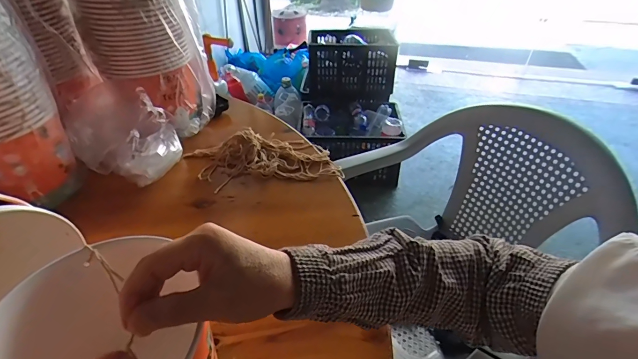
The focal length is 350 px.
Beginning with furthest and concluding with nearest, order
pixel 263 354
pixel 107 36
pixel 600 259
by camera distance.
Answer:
pixel 107 36 → pixel 263 354 → pixel 600 259

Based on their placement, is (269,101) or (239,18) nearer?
(269,101)

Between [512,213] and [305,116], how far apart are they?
3.535 feet

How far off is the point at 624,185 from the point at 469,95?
7.072ft

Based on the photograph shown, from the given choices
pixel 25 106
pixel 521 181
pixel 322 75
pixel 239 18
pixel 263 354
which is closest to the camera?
pixel 263 354

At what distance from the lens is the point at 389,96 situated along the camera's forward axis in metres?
1.93

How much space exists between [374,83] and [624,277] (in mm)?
1665

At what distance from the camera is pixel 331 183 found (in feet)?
1.95

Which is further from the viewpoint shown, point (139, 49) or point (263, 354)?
point (139, 49)

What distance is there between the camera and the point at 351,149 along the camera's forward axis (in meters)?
1.58

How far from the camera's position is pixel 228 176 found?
60.7cm

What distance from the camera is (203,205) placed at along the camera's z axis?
1.795 feet

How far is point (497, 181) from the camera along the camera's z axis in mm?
859

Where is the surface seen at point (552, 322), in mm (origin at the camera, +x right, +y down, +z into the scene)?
(174, 106, 263)

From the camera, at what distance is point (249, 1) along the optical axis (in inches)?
100.43

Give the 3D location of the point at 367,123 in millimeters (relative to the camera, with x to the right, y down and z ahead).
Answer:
(224, -261, 1653)

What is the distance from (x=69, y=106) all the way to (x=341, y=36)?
59.99 inches

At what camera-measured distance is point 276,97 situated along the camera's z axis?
1.92m

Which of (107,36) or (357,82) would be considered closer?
(107,36)

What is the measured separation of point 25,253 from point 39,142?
0.15m

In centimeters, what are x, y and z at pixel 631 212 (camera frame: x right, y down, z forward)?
(59.3, 6.2, 67.4)

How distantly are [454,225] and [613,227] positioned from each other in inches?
13.46

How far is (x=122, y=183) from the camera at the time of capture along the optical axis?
0.57 m
